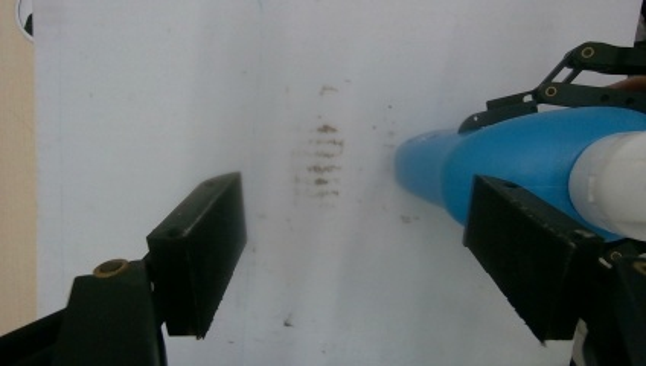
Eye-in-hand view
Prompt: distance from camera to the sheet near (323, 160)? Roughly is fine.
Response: Approximately 29 cm.

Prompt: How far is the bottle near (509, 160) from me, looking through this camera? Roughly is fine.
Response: Approximately 11 cm.

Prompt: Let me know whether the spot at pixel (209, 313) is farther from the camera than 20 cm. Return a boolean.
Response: False

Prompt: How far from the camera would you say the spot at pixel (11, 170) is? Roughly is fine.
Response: Approximately 31 cm.

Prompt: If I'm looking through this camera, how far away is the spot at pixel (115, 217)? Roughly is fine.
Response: Approximately 30 cm.

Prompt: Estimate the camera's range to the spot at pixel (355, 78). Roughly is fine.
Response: Approximately 28 cm.

